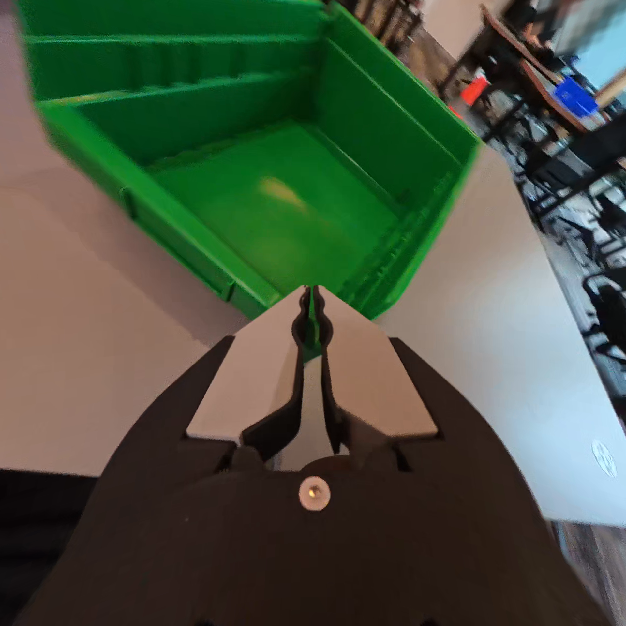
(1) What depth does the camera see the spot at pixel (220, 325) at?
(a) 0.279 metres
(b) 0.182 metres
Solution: b
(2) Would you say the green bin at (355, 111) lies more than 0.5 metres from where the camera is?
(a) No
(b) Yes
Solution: a
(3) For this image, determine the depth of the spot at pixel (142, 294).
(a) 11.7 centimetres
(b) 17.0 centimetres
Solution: b
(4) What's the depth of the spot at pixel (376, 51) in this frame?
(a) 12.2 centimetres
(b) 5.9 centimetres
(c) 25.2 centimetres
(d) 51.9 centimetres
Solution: c
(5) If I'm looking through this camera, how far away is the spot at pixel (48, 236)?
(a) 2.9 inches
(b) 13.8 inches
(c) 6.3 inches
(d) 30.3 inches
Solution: c
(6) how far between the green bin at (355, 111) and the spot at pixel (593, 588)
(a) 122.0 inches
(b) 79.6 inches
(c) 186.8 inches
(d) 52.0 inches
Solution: b
